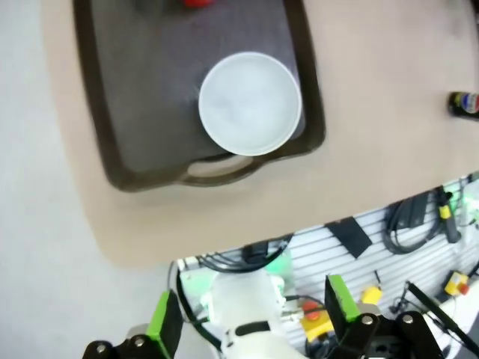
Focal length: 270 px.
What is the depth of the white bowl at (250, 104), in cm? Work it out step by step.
True size ≈ 12.4 cm
Edge pixels: (198, 104), (301, 104)
Size in pixels = 301 − 198 = 103 px
Depth = focal length × true size / size in pixels = 270 × 12.4 / 103 = 32.5 cm
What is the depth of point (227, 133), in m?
0.325
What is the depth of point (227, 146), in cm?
32.2
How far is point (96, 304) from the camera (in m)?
1.080
